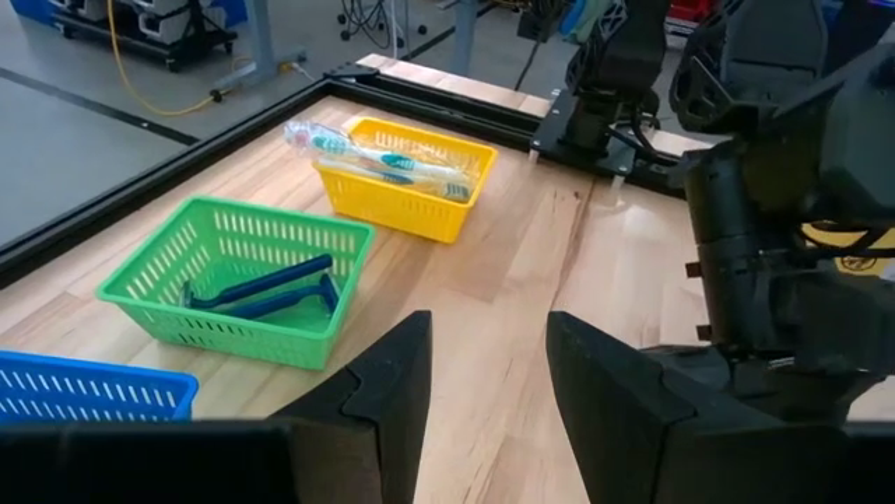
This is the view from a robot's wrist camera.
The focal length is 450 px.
1. Give the distance from the end effector fingertips to the blue bin at (58, 389). In meters, please. Digits only.
0.275
